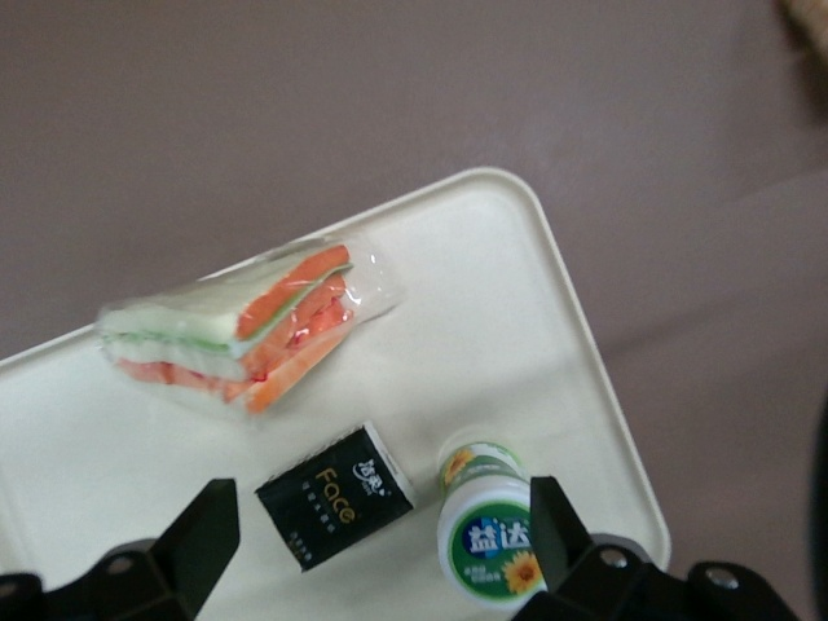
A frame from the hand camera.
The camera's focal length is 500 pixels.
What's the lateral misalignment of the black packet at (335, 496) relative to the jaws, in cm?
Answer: 3.7 centimetres to the left
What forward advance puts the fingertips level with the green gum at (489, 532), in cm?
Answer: roughly 5.4 centimetres
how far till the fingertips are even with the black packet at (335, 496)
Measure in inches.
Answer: roughly 4.3 inches
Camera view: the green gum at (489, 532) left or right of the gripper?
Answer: right
